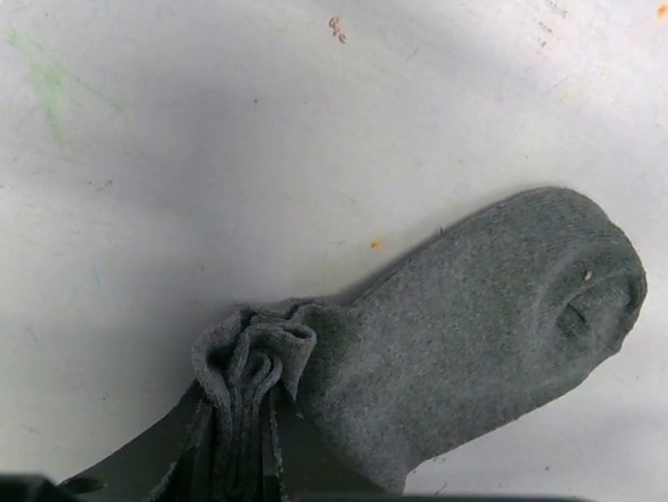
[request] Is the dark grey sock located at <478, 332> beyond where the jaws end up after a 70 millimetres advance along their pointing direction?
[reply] No
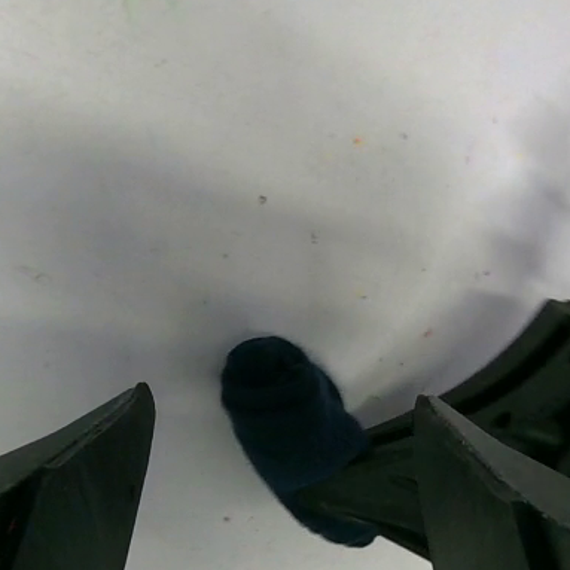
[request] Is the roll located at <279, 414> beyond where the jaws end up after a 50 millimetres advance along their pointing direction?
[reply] No
